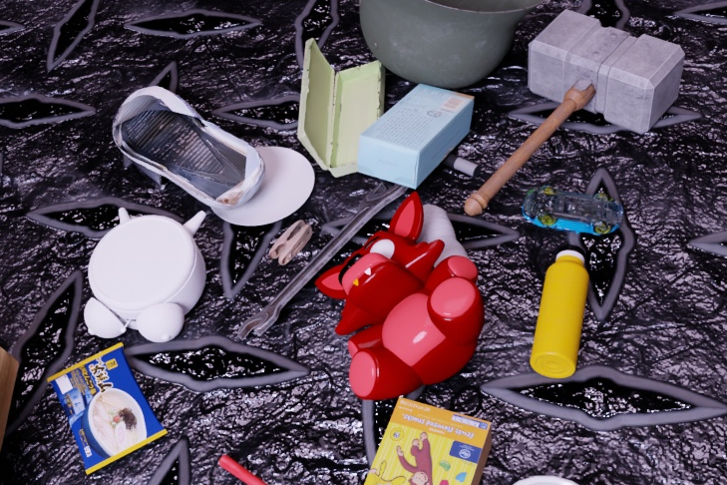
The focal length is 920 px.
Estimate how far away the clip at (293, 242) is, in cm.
105.5
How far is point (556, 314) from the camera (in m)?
0.90
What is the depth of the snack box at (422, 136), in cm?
108.1
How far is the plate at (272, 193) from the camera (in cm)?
113.4
